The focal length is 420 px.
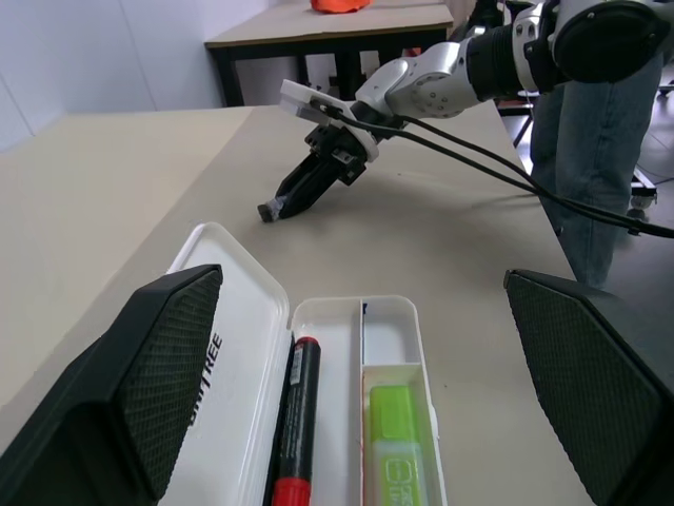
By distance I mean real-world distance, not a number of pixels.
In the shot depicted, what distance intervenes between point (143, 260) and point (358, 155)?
23.0 cm

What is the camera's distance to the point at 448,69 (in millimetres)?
359

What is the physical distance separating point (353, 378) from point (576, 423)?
0.195 meters

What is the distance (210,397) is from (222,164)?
0.401 metres

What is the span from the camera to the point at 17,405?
27.1 centimetres

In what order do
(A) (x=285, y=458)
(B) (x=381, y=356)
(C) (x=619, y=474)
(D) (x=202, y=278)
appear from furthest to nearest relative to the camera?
(B) (x=381, y=356)
(A) (x=285, y=458)
(D) (x=202, y=278)
(C) (x=619, y=474)

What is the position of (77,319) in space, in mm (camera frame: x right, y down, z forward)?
(-211, 54, 335)

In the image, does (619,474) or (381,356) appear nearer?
(619,474)

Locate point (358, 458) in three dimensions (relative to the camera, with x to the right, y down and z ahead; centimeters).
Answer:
(1.2, 10.9, 22.0)

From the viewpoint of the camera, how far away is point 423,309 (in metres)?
0.302

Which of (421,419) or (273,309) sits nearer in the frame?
(421,419)

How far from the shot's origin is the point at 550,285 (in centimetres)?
8.5

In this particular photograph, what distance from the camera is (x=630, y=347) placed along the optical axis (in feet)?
0.205

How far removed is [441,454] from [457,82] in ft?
0.974

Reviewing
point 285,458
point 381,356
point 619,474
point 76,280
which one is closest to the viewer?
point 619,474

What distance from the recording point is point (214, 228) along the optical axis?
0.841ft

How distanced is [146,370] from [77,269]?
392 millimetres

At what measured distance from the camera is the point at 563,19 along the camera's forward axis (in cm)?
27.9

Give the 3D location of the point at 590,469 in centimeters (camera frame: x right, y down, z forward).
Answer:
(4.3, 3.7, 7.0)

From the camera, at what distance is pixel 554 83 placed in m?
0.323

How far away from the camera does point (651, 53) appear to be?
0.267 m

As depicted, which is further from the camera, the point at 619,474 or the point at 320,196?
the point at 320,196

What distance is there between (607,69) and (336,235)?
24.2 cm
